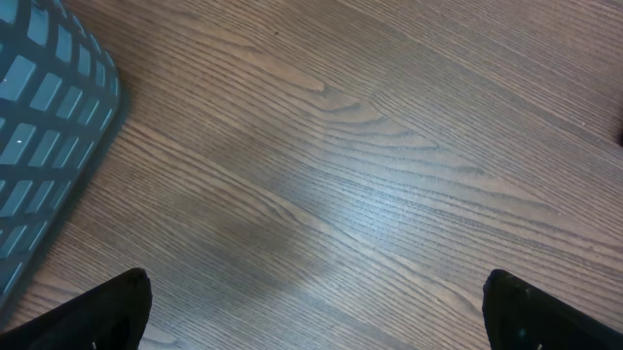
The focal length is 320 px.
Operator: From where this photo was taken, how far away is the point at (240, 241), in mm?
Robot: about 299 mm
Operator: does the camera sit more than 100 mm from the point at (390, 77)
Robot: yes
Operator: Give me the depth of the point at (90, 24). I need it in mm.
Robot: about 309 mm
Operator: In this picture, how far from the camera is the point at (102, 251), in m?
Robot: about 0.290 m
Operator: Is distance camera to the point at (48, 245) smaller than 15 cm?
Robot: no
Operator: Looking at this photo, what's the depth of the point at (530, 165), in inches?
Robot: about 12.9 in
